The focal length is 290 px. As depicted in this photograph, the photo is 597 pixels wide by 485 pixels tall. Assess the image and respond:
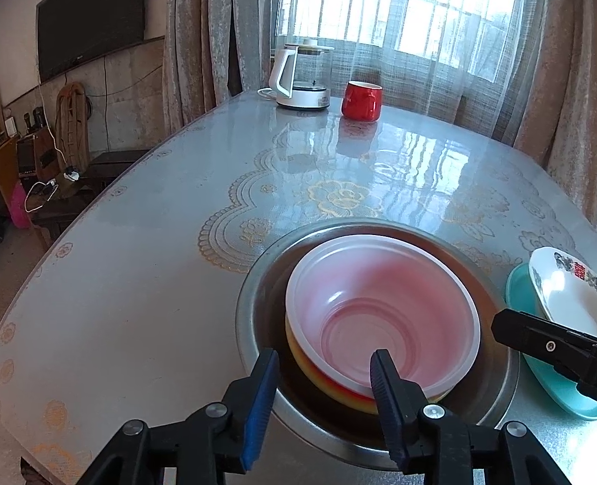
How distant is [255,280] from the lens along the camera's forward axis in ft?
0.541

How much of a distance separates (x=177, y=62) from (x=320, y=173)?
104.4 centimetres

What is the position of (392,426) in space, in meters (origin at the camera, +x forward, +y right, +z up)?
(0.071, 0.028, -0.056)

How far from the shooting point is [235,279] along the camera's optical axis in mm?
234

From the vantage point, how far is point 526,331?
0.101m

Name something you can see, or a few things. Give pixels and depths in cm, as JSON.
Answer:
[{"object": "steel basin", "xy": [256, 328], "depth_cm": 14.2}]

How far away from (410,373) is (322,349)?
0.199 feet

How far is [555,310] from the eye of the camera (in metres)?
0.196

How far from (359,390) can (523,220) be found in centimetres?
43.5

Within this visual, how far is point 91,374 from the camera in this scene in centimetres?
15.5

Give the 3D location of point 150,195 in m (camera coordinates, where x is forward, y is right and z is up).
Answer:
(0.333, -0.192, 0.066)

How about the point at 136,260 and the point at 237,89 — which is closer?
the point at 136,260

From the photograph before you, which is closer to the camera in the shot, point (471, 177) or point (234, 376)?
point (234, 376)

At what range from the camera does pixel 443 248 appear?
199 mm

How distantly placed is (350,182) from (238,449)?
0.350m

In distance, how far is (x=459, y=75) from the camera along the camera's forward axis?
2.792 feet

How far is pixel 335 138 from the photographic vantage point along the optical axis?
497 millimetres

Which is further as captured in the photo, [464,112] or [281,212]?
[464,112]
